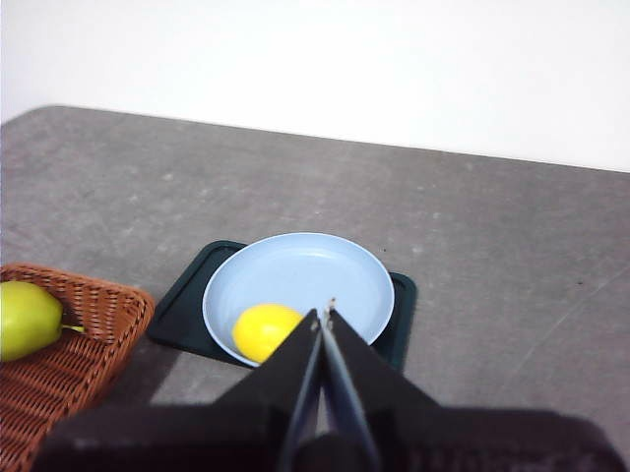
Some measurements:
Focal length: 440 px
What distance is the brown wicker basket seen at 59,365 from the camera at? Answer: 42.1 cm
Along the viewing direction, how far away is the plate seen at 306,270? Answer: 52.0 cm
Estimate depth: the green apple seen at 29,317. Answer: 40.3 cm
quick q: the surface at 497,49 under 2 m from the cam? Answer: yes
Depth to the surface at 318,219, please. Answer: 62.3 cm
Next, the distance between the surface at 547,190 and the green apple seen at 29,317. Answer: 67.8 cm
